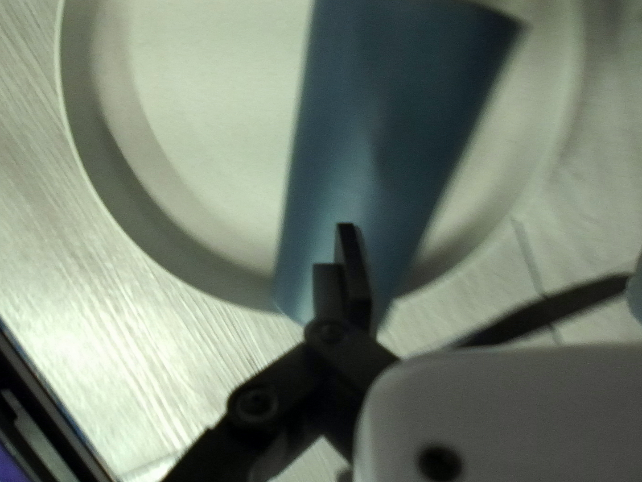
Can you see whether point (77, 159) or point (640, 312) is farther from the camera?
Point (77, 159).
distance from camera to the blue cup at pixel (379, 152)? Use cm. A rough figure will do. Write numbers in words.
Seventeen centimetres.
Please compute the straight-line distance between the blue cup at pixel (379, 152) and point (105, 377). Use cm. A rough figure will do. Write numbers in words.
Twenty-three centimetres.
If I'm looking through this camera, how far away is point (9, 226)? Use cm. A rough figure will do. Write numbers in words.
Twenty-six centimetres.
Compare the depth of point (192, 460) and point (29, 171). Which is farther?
Point (29, 171).
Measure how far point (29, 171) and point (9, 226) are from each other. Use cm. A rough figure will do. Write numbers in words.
Three centimetres.
